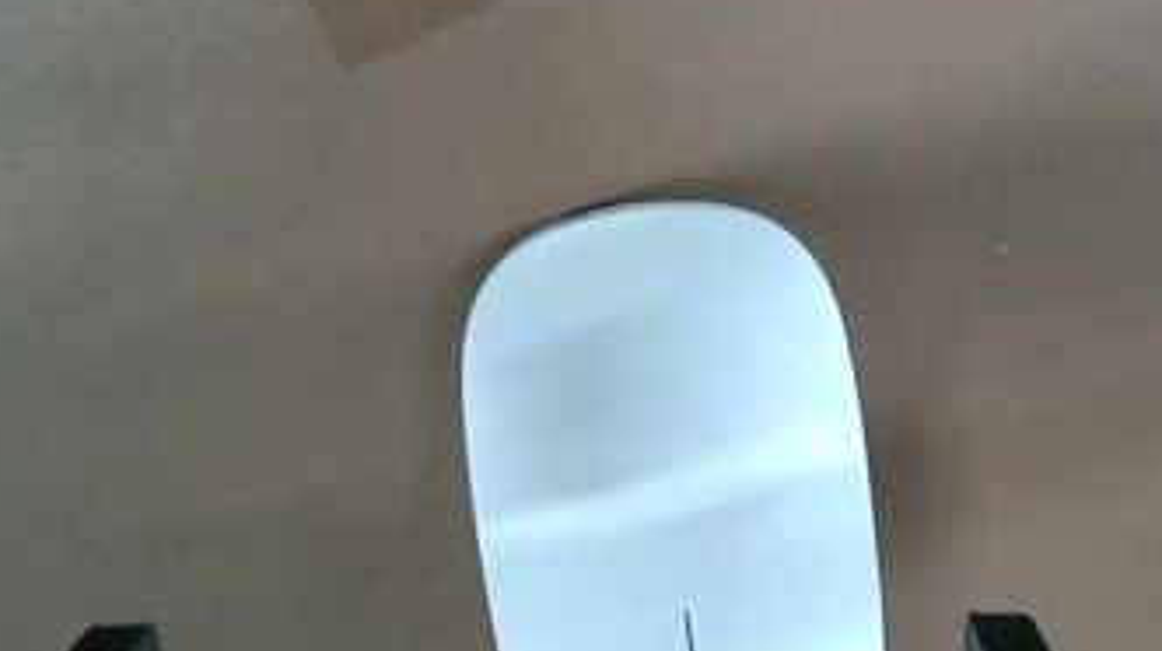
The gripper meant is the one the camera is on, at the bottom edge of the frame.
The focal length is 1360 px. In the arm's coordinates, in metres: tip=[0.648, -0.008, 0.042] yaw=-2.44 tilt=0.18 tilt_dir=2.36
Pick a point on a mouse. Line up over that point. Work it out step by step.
Mouse: at (656, 383)
Going straight down, the gripper lands at: (581, 475)
Gap right in the picture ≈ 0.012 m
Gap up in the picture ≈ 0.014 m
Picture right, in the arm's axes = (cos(yaw), sin(yaw)) = (cos(-2.44), sin(-2.44)) = (-0.764, -0.645)
Picture up, in the arm's axes = (-sin(yaw), cos(yaw)) = (0.645, -0.764)
Move = gap right × picture right + gap up × picture up = 0.012 × (-0.764, -0.645) + 0.014 × (0.645, -0.764) = (0.000, -0.018) m
Target = tip + move = (0.648, -0.008) + (0.000, -0.018) = (0.648, -0.026) m
Length of the move = √(0.000² + (-0.018)²) = 0.018 m
Lined up to begin with (within 0.02 m)? 0.018 < 0.02, so yes
